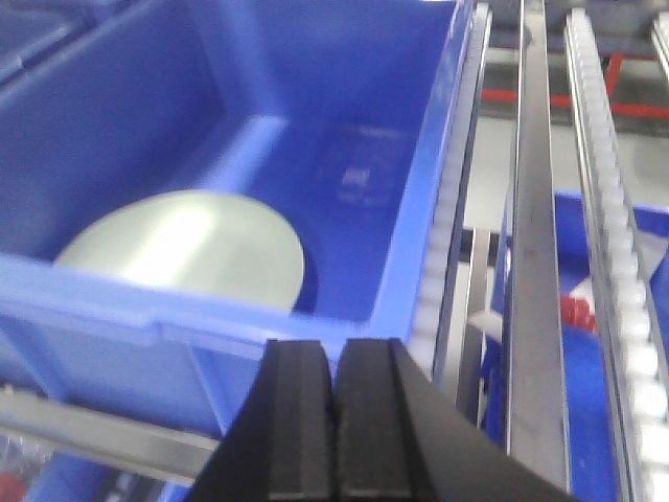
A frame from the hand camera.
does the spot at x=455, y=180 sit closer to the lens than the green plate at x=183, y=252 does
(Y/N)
N.

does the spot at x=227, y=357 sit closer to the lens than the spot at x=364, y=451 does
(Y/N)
N.

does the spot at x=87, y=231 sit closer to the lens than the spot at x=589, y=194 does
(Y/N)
Y.

